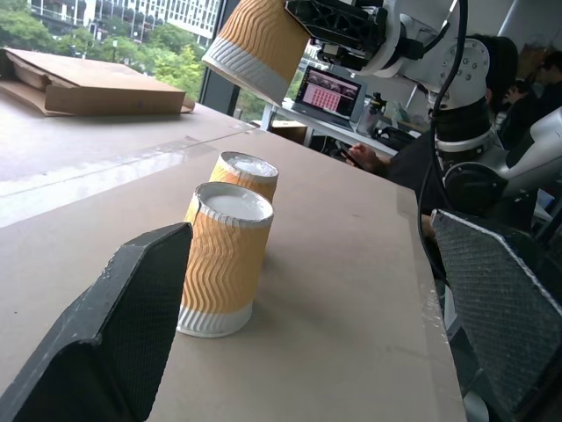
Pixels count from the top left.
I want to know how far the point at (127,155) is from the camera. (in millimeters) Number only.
419
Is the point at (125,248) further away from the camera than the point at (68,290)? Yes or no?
No.
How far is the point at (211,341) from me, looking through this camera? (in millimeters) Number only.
213
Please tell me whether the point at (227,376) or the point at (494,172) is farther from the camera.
point at (494,172)
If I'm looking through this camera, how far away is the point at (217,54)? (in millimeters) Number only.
275
